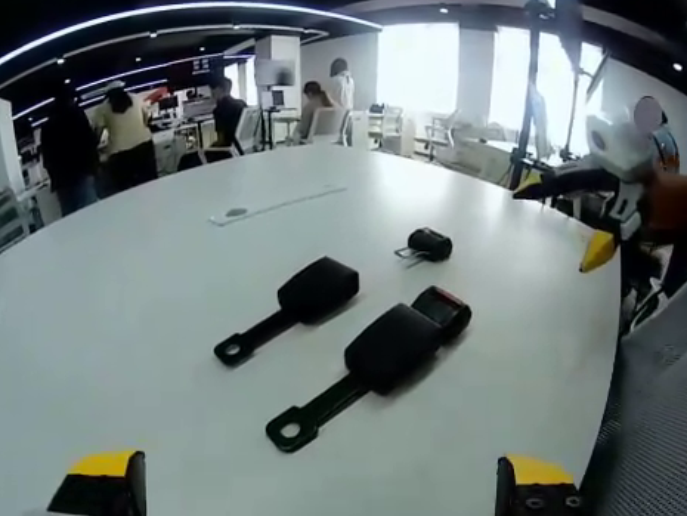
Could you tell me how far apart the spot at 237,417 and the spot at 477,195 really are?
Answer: approximately 71.0 centimeters
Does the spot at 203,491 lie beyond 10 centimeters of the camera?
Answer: yep
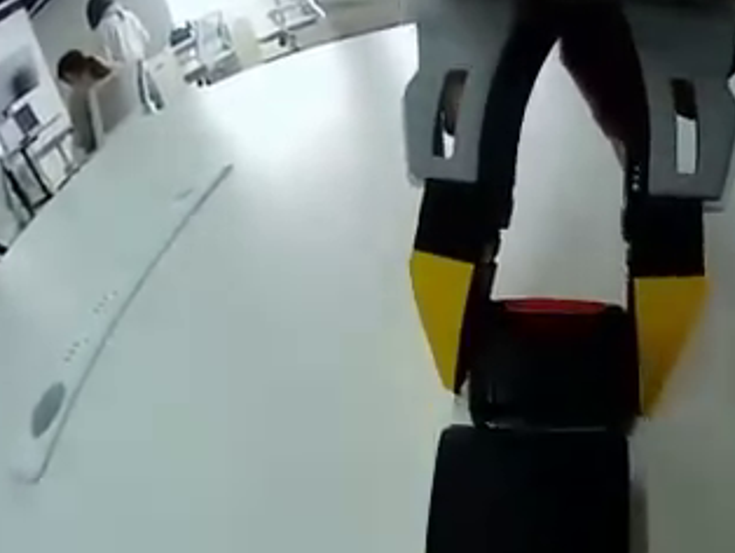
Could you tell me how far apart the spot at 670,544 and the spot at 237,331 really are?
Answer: approximately 20.6 centimeters
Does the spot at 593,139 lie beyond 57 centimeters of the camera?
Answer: nope
